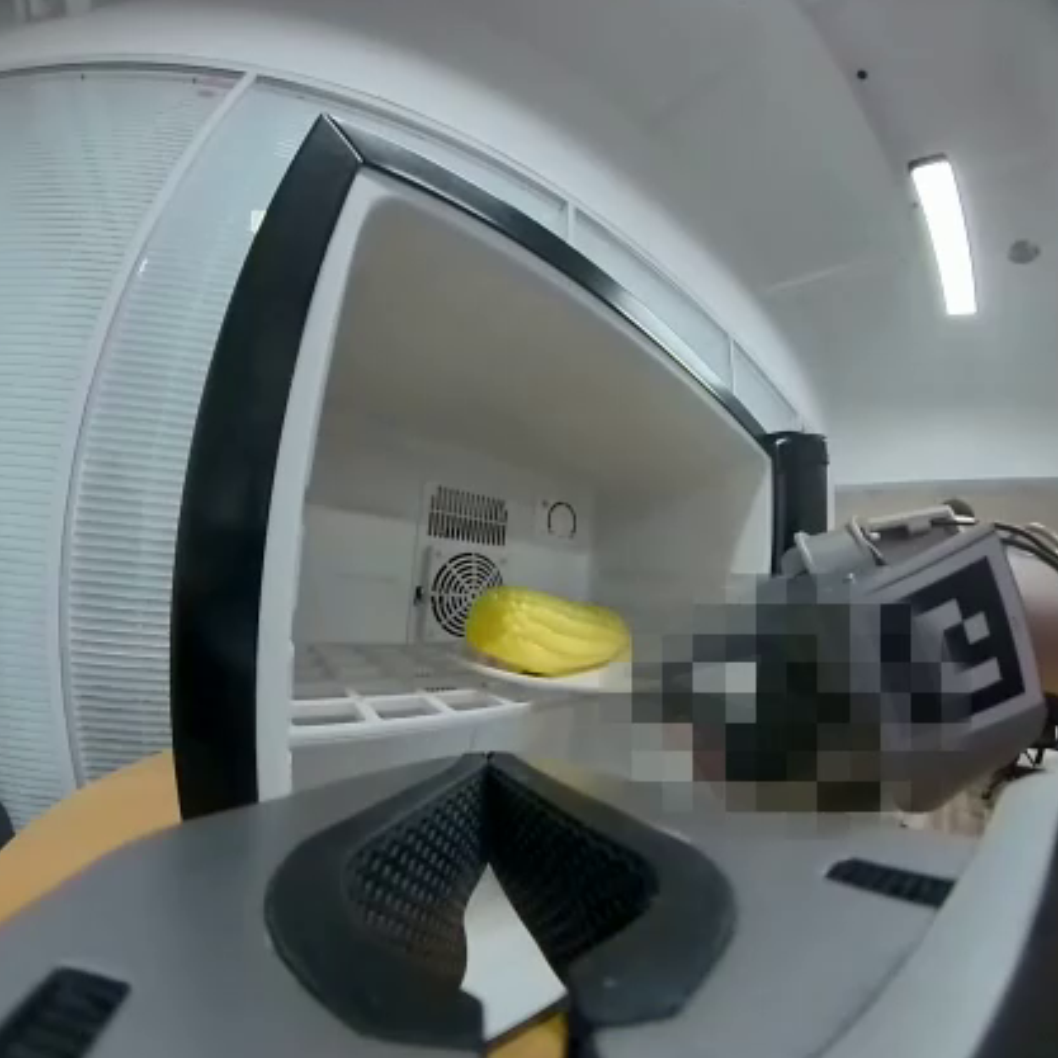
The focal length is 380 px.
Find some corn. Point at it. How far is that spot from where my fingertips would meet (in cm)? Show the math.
Where the fingertips would meet: at (510, 746), depth ≈ 11.0 cm
Corn: at (534, 633), depth ≈ 20.0 cm
Ahead = object depth - fingertip depth = 20.0 - 11.0 = 9.0 cm
Right of the fingertips ≈ 1.9 cm
Down from the fingertips ≈ -2.0 cm
Straight-line distance = √(ahead² + right² + down²) = √(9.0² + 1.9² + (-2.0)²) = 9.4 cm
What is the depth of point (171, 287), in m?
0.51
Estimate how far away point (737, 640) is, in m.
0.16
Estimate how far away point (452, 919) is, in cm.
8.0
